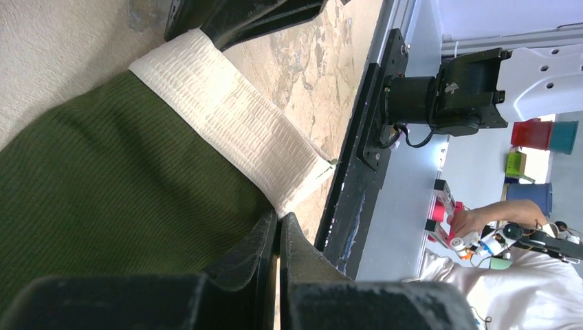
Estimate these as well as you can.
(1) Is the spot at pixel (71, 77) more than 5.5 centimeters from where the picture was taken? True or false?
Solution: true
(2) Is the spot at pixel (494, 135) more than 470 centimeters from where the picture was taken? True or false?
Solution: false
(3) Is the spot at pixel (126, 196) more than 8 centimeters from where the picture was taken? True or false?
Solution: true
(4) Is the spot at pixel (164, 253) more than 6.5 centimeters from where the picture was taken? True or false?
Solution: true
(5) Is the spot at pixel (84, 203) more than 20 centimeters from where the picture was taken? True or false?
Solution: false
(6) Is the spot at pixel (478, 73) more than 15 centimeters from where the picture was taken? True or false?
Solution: true
